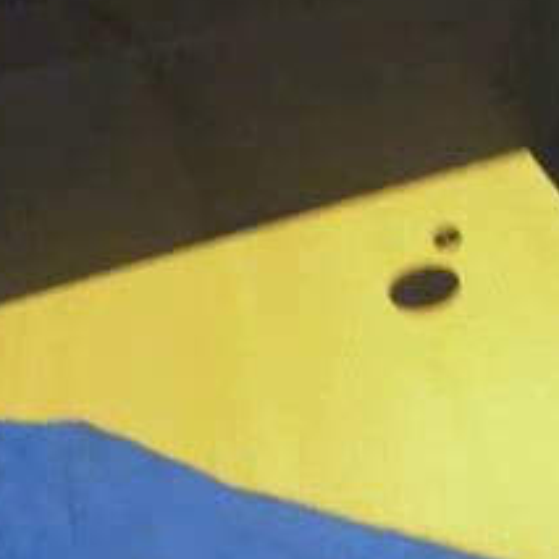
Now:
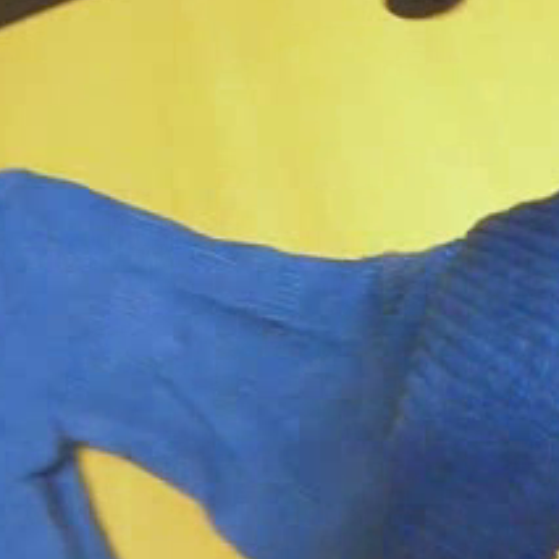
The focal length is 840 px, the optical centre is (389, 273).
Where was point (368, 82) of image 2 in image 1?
[372, 366]
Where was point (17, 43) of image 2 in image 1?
[78, 300]
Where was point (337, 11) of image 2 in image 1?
[348, 300]
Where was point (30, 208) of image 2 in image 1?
[91, 455]
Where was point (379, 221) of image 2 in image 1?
[374, 492]
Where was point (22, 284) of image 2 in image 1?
[83, 517]
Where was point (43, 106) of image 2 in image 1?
[100, 366]
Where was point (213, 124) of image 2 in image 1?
[245, 394]
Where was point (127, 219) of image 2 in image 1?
[171, 471]
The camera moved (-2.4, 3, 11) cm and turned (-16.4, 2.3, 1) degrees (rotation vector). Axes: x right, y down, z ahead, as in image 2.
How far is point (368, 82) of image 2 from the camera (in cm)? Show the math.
Same point in image 1: (372, 366)
Lens distortion: too large to triangulate
Depth by eye ≈ 47.4 cm
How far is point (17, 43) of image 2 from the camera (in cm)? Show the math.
Same point in image 1: (78, 300)
Lens distortion: too large to triangulate
Depth by eye ≈ 57.6 cm
